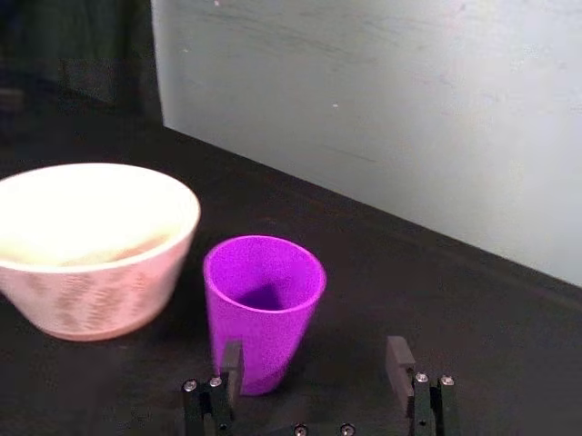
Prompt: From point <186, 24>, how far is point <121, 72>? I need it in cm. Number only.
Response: 18.7

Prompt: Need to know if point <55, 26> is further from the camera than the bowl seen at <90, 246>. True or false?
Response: True.

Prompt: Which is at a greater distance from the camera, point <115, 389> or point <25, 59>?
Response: point <25, 59>

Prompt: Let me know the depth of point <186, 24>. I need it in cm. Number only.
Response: 82.6

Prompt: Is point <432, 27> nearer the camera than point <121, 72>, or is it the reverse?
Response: point <432, 27>

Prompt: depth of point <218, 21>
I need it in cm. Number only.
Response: 78.5

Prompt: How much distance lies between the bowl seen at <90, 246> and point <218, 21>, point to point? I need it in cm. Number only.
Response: 67.6

